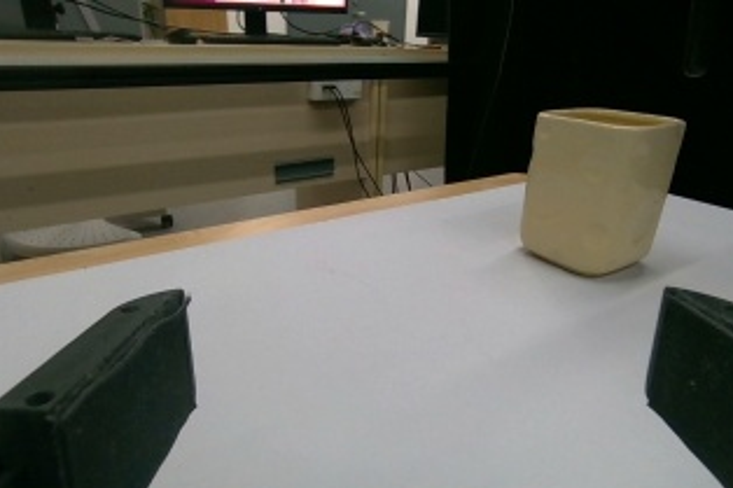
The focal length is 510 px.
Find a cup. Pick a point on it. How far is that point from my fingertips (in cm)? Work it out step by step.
Where the fingertips would meet: at (407, 313), depth ≈ 11.4 cm
Cup: at (601, 185), depth ≈ 34.2 cm
Ahead = object depth - fingertip depth = 34.2 - 11.4 = 22.8 cm
Right of the fingertips ≈ 15.0 cm
Down from the fingertips ≈ -7.2 cm
Straight-line distance = √(ahead² + right² + down²) = √(22.8² + 15.0² + (-7.2)²) = 28.2 cm
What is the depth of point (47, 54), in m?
1.11
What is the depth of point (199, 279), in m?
0.36
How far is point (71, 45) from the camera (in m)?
1.16
